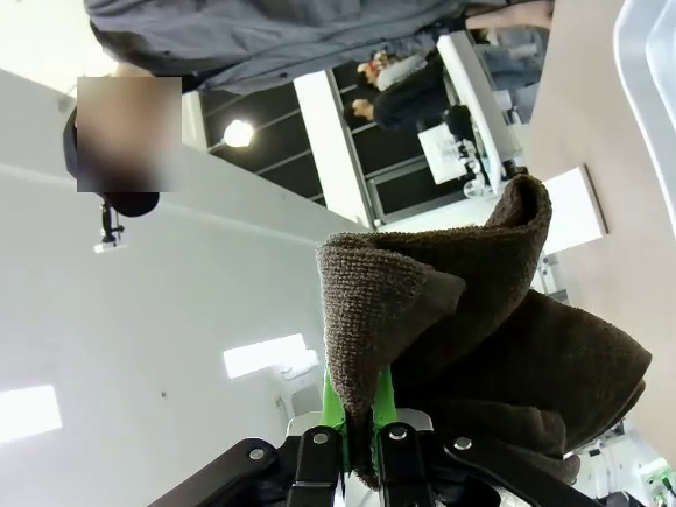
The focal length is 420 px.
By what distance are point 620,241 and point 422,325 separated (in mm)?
508

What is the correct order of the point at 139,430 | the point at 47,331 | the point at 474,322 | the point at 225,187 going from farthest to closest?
the point at 225,187, the point at 139,430, the point at 47,331, the point at 474,322

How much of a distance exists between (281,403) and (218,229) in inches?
51.61

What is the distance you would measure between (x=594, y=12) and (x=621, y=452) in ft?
2.700

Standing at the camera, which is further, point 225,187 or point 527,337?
point 225,187

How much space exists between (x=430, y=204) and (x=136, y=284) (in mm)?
5143

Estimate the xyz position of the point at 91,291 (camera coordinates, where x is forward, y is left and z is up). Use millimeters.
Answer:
(1750, 1149, -176)

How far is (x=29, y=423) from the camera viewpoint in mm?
1246

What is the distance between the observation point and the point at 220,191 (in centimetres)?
301.9

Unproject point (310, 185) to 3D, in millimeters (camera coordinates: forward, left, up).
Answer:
(6510, 423, 1043)

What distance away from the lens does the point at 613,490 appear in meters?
0.655

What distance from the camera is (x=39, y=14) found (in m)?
2.228

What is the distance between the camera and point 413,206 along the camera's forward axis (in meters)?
6.546

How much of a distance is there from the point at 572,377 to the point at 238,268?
2921 mm

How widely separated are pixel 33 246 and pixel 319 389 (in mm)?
2577

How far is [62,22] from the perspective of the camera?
2.443 meters

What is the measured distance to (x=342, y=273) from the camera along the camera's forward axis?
114mm

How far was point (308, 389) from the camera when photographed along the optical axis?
10.789ft

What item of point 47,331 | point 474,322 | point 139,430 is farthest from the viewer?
point 139,430

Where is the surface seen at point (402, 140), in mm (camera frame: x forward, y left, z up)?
(6437, -1006, 1764)

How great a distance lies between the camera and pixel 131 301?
195.6cm

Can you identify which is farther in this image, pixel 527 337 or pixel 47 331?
pixel 47 331
